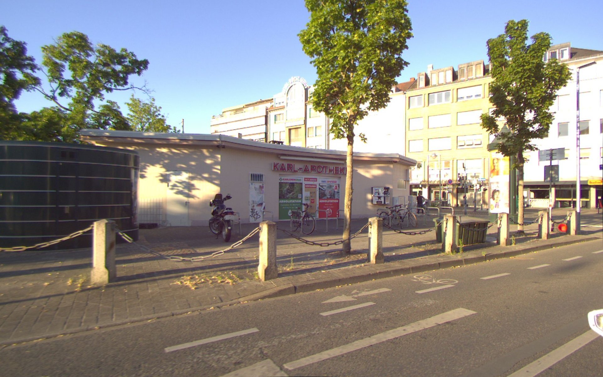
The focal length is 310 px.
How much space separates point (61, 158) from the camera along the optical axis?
7.97 metres

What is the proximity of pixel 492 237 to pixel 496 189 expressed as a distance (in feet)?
26.1

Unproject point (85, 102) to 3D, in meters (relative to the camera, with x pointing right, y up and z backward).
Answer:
(-12.26, 4.78, -17.39)

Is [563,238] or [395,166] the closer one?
[563,238]

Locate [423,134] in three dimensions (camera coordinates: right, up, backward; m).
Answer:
(17.37, 7.87, -44.88)

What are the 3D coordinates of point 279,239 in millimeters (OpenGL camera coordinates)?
(-730, -1441, -9514)

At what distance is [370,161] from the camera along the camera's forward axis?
782 inches

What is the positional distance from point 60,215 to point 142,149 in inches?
247

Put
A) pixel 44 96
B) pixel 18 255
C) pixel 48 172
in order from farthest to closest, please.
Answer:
pixel 44 96
pixel 48 172
pixel 18 255

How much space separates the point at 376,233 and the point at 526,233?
27.0 feet

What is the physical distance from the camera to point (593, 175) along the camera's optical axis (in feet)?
109

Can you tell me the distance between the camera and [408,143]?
46.3 m

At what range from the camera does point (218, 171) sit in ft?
47.0

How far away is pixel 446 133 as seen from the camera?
43.3 metres

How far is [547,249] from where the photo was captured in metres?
9.42

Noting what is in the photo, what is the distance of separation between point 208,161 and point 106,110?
11480mm

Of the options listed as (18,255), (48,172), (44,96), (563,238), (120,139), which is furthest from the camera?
(44,96)

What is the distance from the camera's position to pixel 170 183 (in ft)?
45.5

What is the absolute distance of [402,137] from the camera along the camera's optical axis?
46619 mm

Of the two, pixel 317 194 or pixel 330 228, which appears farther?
pixel 317 194

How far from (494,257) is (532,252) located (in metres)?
1.58

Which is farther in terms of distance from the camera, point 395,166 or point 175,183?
point 395,166

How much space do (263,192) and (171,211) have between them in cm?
464
